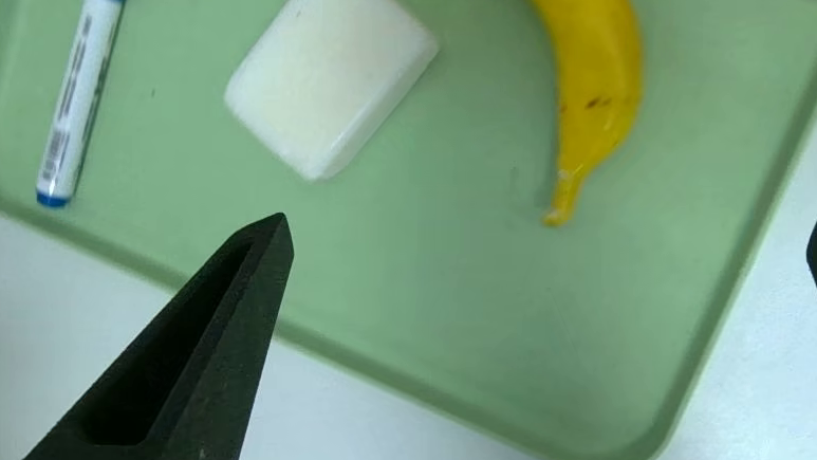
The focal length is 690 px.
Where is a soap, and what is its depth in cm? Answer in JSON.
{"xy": [330, 70], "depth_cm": 29.0}
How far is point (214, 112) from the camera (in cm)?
33.1
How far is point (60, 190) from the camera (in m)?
0.34
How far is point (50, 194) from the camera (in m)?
0.33
